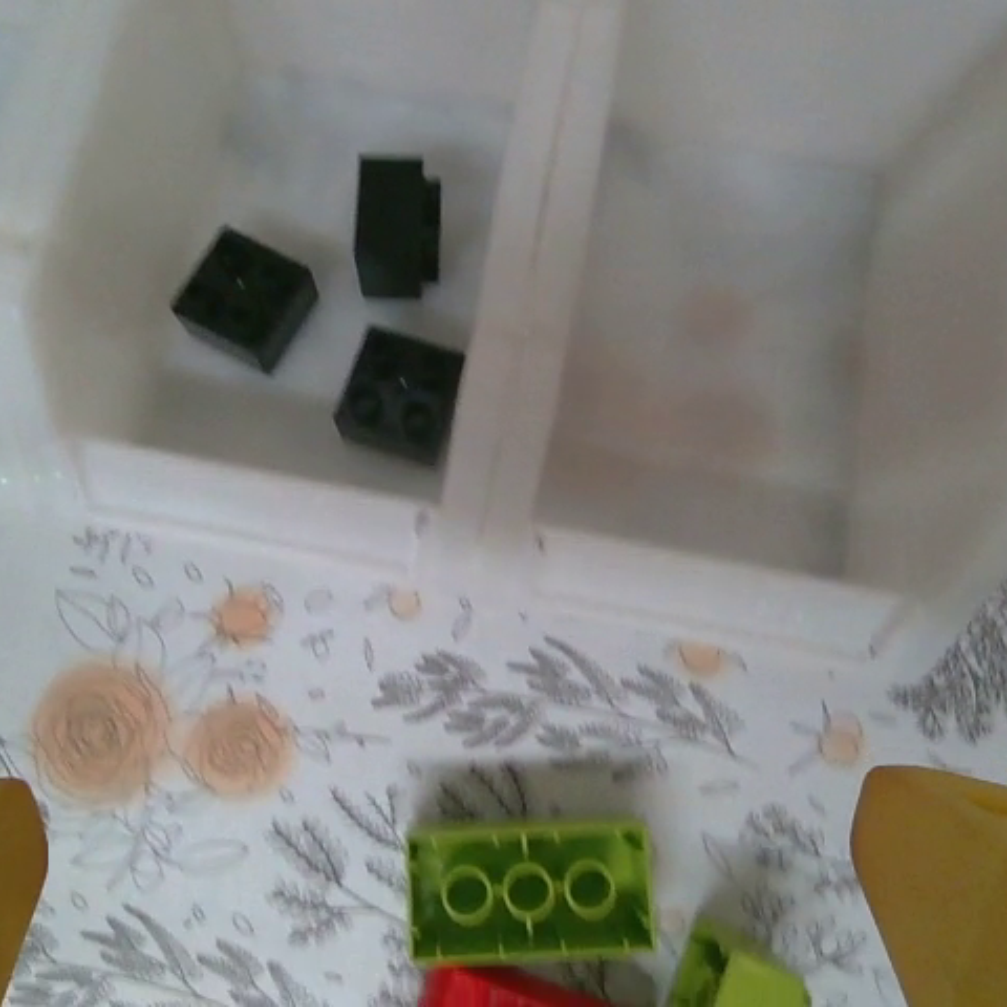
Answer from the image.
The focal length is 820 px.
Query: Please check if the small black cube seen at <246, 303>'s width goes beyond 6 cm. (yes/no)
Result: No
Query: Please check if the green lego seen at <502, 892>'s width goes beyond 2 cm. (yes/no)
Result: Yes
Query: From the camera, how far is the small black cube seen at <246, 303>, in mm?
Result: I'd say 243 mm.
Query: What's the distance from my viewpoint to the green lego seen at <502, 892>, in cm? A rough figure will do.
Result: Roughly 21 cm.
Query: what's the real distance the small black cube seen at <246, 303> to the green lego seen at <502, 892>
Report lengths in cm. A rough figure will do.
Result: Close to 18 cm.
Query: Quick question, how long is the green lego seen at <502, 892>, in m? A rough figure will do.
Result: I'd put the green lego seen at <502, 892> at 0.06 m.
